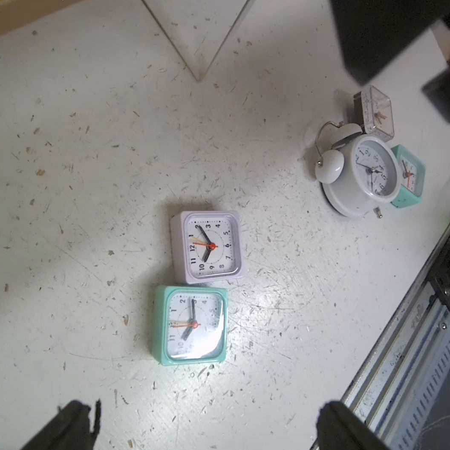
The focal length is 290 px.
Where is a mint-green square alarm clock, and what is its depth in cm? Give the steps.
Pixel: (413, 168)
Endpoints: (408, 150), (408, 206)
Size in the image = 206 - 150 = 56 px
Actual size ~ 7.2 cm
Depth = focal length * actual size / size in the image = 290 * 7.2 / 56 = 37.3 cm
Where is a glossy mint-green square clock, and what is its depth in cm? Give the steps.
Pixel: (189, 338)
Endpoints: (153, 325), (226, 326)
Size in the image = sqrt((226 - 153)**2 + (326 - 325)**2) = 73 px
Actual size ~ 6.2 cm
Depth = focal length * actual size / size in the image = 290 * 6.2 / 73 = 24.6 cm
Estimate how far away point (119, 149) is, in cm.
25.4
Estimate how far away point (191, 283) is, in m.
0.242
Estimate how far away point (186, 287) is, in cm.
23.6
